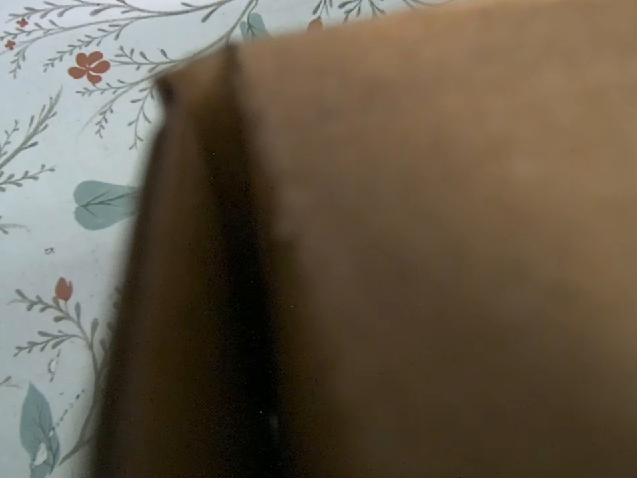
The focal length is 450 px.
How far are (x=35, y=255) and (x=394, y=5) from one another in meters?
0.173

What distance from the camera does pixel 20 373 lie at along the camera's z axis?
142mm

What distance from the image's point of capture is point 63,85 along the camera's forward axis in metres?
0.170

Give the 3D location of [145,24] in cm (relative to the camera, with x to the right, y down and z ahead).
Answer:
(-7.1, -8.1, 18.1)

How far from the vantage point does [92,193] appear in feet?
0.528

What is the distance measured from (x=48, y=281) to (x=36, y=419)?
1.67 inches

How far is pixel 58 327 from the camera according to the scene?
0.147m

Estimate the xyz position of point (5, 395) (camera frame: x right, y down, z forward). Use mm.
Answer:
(-103, 48, 140)

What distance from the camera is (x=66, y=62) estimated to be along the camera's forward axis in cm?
17.3

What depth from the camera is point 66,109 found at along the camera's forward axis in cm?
16.8

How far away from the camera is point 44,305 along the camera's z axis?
0.149 m

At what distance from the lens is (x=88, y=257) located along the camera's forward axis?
0.155 meters

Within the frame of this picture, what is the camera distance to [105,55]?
0.576 ft

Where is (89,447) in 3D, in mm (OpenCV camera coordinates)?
(-74, 63, 139)
